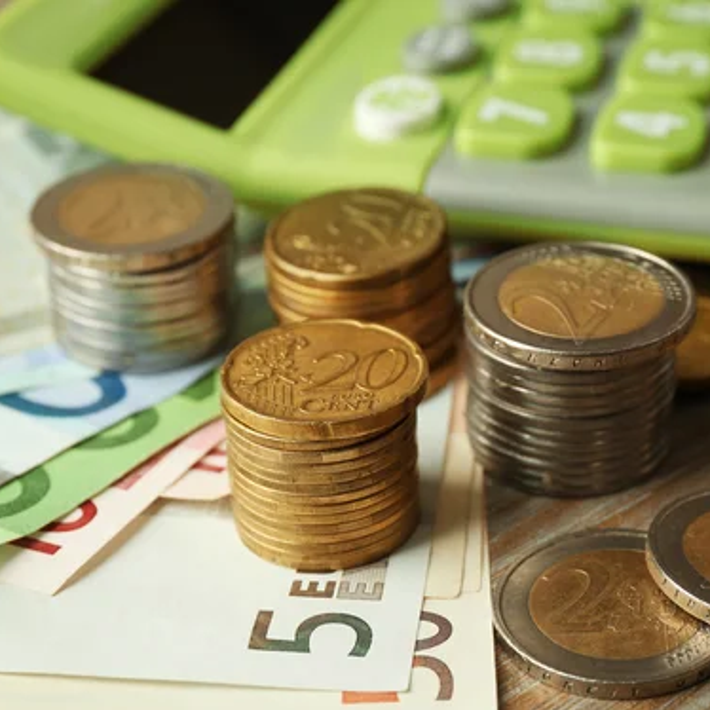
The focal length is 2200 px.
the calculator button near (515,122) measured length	16 mm
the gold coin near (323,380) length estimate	22 mm
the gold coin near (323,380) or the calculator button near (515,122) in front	The gold coin
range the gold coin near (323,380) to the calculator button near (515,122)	62 mm
